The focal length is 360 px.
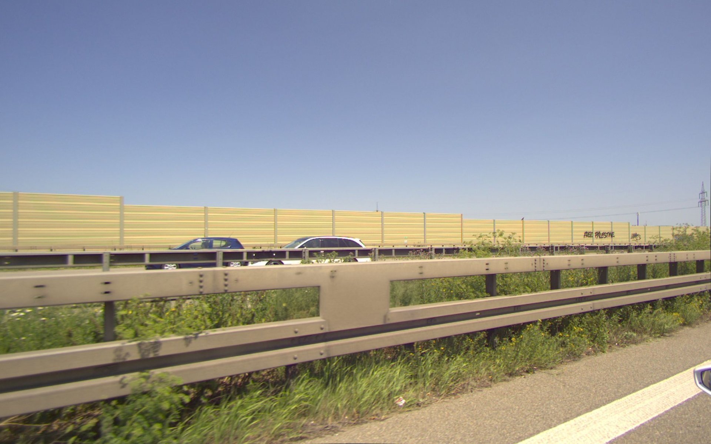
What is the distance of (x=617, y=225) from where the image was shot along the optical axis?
179ft

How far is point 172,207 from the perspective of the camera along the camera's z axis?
2456 cm

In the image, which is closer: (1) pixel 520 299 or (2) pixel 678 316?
(1) pixel 520 299

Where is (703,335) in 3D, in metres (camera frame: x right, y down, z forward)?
(4.99, 1.54, 5.27)

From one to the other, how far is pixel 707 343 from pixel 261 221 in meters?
25.8

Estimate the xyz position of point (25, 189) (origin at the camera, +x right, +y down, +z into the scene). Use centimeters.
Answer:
(-1892, -190, 2072)

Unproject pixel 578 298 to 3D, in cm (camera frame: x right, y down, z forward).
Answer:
(298, 95, 493)

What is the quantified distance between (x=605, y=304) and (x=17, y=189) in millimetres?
27627

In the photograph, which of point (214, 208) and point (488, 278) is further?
point (214, 208)

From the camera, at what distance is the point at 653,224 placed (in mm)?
60723

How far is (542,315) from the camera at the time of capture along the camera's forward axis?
4416 millimetres

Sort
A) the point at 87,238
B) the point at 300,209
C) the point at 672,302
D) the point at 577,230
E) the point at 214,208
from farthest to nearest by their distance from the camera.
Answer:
1. the point at 577,230
2. the point at 300,209
3. the point at 214,208
4. the point at 87,238
5. the point at 672,302

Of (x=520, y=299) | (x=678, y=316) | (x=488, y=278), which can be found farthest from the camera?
(x=678, y=316)

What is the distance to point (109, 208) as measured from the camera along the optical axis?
22747 millimetres

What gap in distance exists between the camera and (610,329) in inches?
204

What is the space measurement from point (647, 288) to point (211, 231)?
81.9 feet

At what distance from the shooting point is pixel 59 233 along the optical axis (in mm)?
21504

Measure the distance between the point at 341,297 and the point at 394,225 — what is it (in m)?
29.8

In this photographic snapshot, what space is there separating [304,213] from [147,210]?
11.0 meters

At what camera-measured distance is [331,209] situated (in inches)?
1212

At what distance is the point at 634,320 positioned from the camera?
561 cm

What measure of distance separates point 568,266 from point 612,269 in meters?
2.74

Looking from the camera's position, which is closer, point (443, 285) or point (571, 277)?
point (443, 285)
